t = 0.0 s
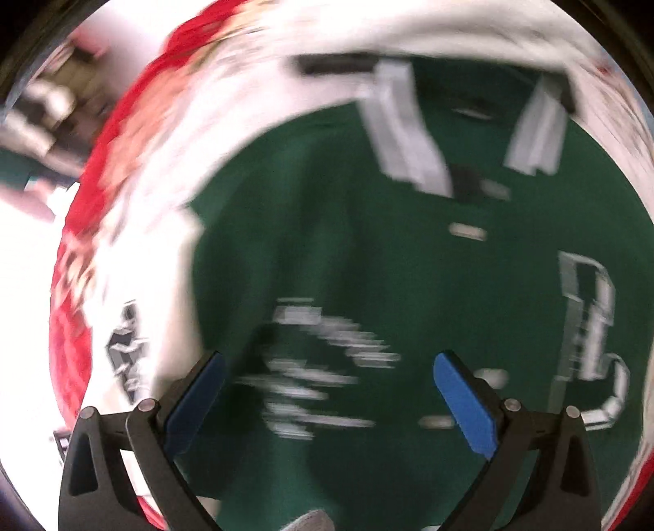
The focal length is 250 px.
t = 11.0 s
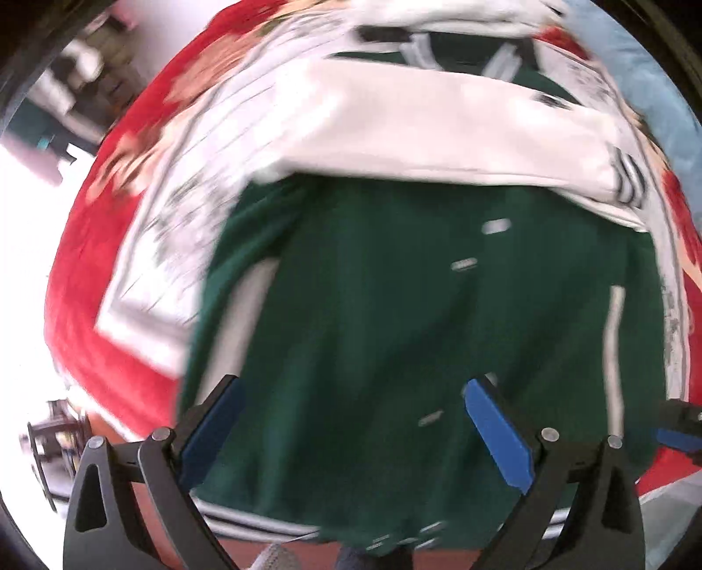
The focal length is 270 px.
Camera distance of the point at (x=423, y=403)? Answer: The point at (x=423, y=403) sits about 17.6 cm away.
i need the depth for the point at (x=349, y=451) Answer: Roughly 17.3 cm.
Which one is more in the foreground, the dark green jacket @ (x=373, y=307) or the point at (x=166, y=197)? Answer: The dark green jacket @ (x=373, y=307) is the nearer one.
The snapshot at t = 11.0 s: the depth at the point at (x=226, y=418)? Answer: Its depth is about 8.8 cm.
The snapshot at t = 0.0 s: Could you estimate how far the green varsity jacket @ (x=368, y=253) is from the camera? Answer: 14.9 cm or so.
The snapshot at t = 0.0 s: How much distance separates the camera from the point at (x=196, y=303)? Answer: It's roughly 16.6 cm from the lens.
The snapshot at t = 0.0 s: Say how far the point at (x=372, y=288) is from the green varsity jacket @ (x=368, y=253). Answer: That's roughly 2.1 cm.
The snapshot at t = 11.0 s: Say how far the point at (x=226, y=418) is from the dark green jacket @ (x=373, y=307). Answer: Estimated: 13.3 cm.
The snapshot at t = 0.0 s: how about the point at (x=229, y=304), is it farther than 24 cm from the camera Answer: No.
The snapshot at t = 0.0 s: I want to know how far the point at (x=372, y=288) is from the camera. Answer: It's roughly 14.6 cm from the lens.
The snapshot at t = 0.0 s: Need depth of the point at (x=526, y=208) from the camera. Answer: About 13.2 cm.
